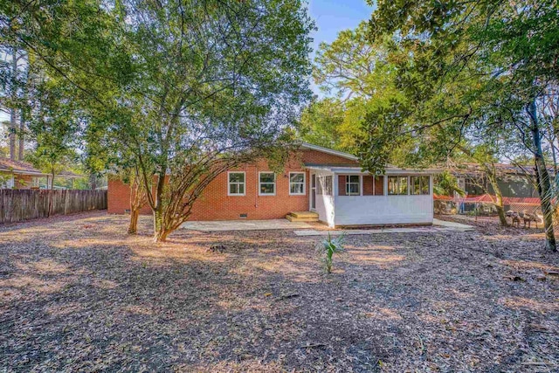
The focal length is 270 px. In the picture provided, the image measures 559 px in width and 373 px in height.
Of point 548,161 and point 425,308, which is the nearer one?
point 425,308

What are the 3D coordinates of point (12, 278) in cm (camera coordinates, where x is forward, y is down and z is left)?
(493, 166, 483)

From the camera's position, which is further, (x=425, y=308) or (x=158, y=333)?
(x=425, y=308)

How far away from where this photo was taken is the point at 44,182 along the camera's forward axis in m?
33.1

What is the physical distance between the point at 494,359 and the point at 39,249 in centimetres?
933

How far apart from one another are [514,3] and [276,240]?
24.5 feet

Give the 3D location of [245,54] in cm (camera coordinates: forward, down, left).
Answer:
(588, -285, 73)

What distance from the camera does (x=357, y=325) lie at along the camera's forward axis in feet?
11.0

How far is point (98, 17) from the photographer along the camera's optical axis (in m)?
5.02

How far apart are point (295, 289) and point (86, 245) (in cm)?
639

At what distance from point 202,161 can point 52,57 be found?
3331 millimetres

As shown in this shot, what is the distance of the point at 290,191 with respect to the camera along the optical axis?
13820mm

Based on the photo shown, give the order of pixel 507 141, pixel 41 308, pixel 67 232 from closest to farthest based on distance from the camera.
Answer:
pixel 41 308
pixel 507 141
pixel 67 232

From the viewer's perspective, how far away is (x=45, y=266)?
221 inches

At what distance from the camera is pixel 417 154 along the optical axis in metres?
6.52

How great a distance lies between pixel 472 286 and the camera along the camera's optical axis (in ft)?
15.4

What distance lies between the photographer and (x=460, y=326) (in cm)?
333

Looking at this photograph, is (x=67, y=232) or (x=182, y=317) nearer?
(x=182, y=317)

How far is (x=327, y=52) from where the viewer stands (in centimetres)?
1752

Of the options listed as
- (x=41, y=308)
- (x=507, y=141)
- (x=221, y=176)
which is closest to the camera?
(x=41, y=308)

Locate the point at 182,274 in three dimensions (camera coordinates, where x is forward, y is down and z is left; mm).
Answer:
(5277, 1711, 1872)

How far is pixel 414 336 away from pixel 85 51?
21.2ft

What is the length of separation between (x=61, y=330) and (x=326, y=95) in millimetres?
18648
